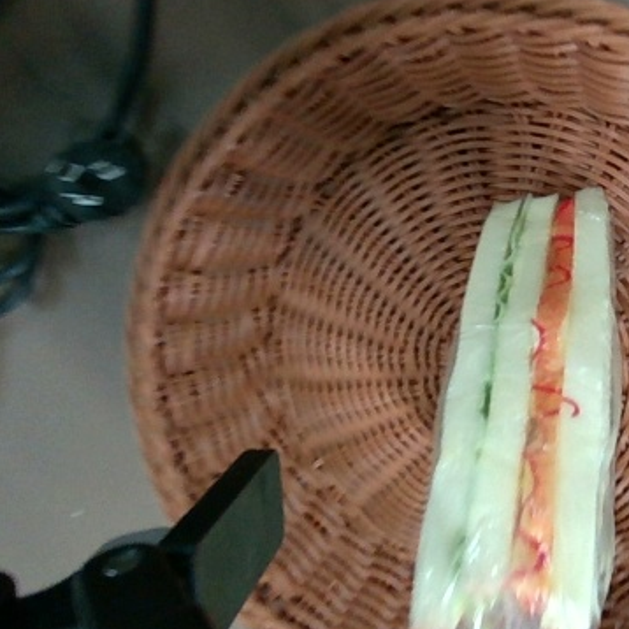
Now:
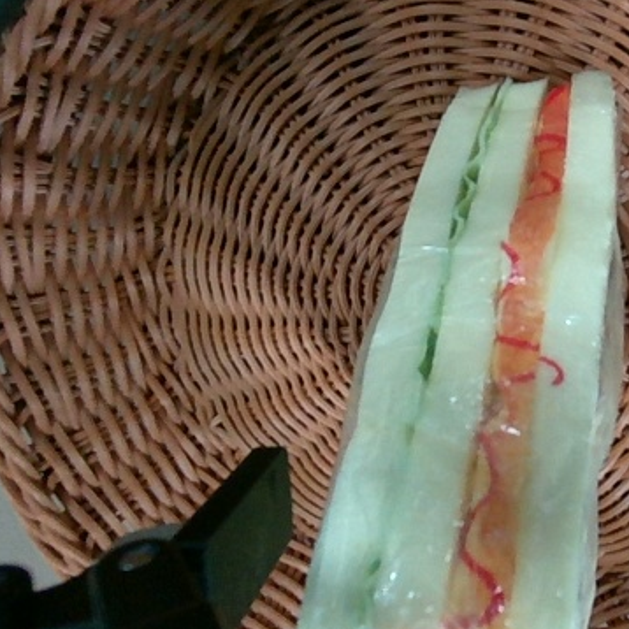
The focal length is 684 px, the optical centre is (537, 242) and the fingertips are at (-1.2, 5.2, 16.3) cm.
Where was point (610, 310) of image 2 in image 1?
[612, 362]
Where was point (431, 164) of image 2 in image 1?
[478, 263]
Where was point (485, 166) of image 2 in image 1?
[517, 263]
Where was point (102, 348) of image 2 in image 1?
[232, 411]
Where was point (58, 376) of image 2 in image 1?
[204, 434]
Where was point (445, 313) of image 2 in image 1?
[496, 372]
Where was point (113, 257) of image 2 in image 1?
[238, 340]
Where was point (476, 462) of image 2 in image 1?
[524, 470]
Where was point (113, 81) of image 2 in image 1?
[242, 213]
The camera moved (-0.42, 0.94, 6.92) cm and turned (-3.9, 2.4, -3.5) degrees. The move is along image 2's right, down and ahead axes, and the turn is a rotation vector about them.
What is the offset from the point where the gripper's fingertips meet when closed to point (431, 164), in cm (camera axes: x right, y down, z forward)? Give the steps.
Same point in image 1: (478, 263)
Lens distortion: small
With the camera's turn undone = (478, 263) rotated by (3.9, -2.4, 3.5) degrees = (449, 212)
Parallax in y = 212 - 164 = 48 px
Pixels from centre = 212 - 242 = -30 px
Depth = (focal length * move down - pixels from centre * move ahead) / parallax = (684 * 0.94 - (-30) * 6.92) / 48 = (642.96 - (-207.6)) / 48 = 850.56 / 48 = 17.7 cm
Right of the camera = (x - centre x) * depth / focal length = (431 - 537) * 17.7 / 684 = -2.7 cm
Down from the camera = (y - centre y) * depth / focal length = (164 - 242) * 17.7 / 684 = -2.0 cm
Offset = (right, down, depth) - fingertips = (-2.7, -2.0, 17.7) - (-1.2, 5.2, 16.3) = (-1.5, -7.2, 1.4) cm
Between the fingers? no
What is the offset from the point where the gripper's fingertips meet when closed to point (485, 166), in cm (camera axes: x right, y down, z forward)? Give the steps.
Same point in image 1: (517, 263)
Lens distortion: small
With the camera's turn undone = (517, 263) rotated by (3.9, -2.4, 3.5) degrees = (488, 214)
Parallax in y = 214 - 166 = 48 px
Pixels from centre = 214 - 242 = -28 px
Depth = (focal length * move down - pixels from centre * move ahead) / parallax = (684 * 0.94 - (-28) * 6.92) / 48 = (642.96 - (-193.76)) / 48 = 836.72 / 48 = 17.4 cm
Right of the camera = (x - centre x) * depth / focal length = (485 - 537) * 17.4 / 684 = -1.3 cm
Down from the camera = (y - centre y) * depth / focal length = (166 - 242) * 17.4 / 684 = -1.9 cm
Offset = (right, down, depth) - fingertips = (-1.3, -1.9, 17.4) - (-1.2, 5.2, 16.3) = (-0.1, -7.1, 1.1) cm
Between the fingers? no
